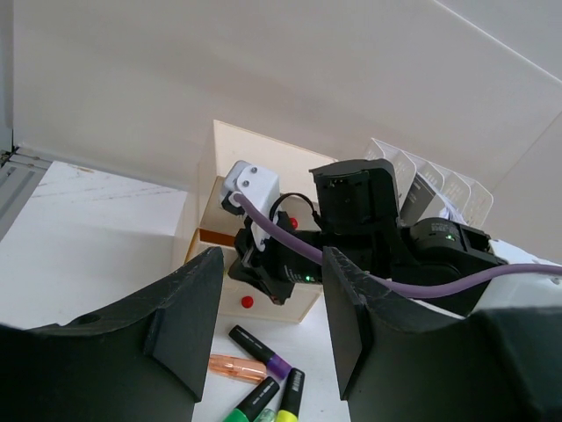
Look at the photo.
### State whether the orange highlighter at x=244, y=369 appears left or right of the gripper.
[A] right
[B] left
B

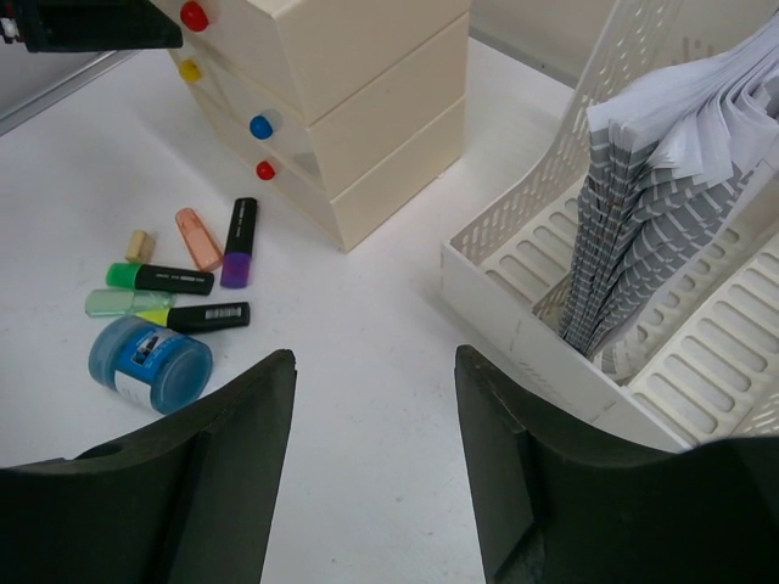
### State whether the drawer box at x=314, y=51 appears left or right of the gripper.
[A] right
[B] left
B

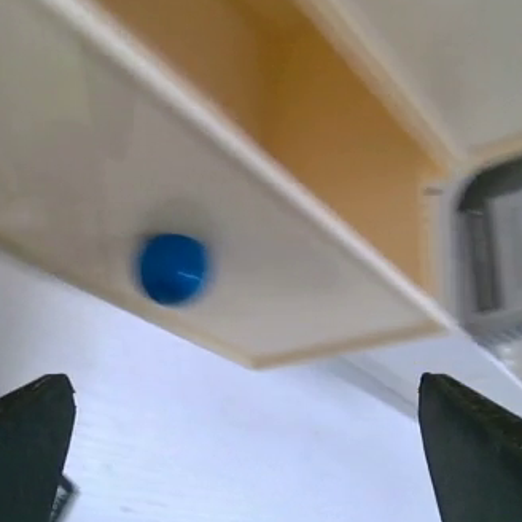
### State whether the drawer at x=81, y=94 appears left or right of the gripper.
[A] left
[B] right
A

